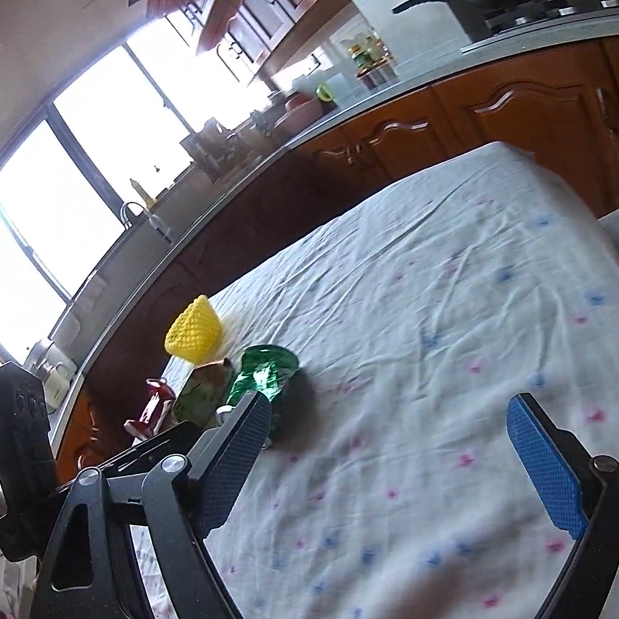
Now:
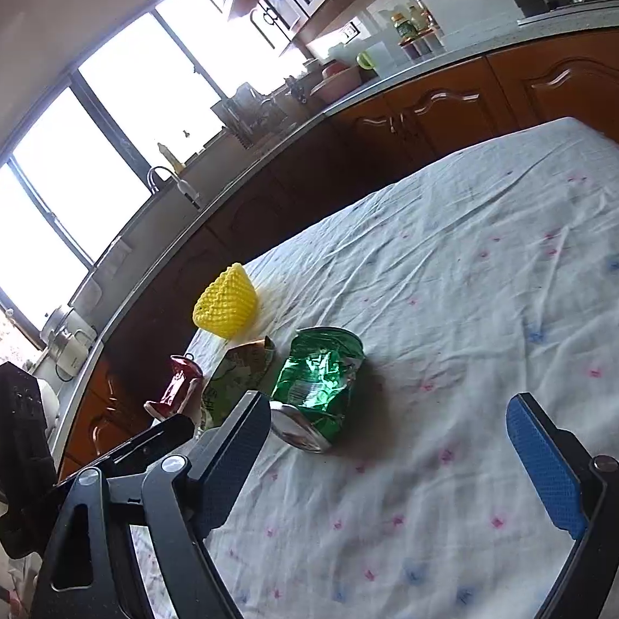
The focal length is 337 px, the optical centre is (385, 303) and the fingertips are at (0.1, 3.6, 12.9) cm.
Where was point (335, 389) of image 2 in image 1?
[273, 394]
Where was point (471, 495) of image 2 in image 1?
[373, 473]
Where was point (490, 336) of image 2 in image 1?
[395, 345]
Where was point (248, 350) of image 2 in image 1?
[211, 370]
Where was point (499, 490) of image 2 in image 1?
[394, 468]
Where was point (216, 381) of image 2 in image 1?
[184, 397]
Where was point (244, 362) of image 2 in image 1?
[207, 380]
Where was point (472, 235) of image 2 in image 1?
[393, 260]
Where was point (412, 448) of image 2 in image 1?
[331, 438]
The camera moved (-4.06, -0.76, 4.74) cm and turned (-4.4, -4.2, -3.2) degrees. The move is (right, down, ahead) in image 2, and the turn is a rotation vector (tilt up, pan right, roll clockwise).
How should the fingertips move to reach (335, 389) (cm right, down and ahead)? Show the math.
Same point in image 1: (273, 394)
Lens distortion: too large to triangulate
Depth ≈ 20.8 cm
Right of the camera ≈ -3.2 cm
Down from the camera ≈ 5.5 cm
From the fingertips = (right, down, depth) − fingertips = (-3.2, 5.5, 20.8) − (0.1, 3.6, 12.9) = (-3.3, 1.9, 7.9) cm
If I closed now, would that point be between the fingertips? no
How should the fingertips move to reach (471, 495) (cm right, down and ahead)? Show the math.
Same point in image 1: (373, 473)
Lens distortion: too large to triangulate
Depth ≈ 14.0 cm
Right of the camera ≈ 4.2 cm
Down from the camera ≈ 9.3 cm
From the fingertips = (right, down, depth) − fingertips = (4.2, 9.3, 14.0) − (0.1, 3.6, 12.9) = (4.1, 5.7, 1.1) cm
If I closed now, would that point be between the fingertips? no
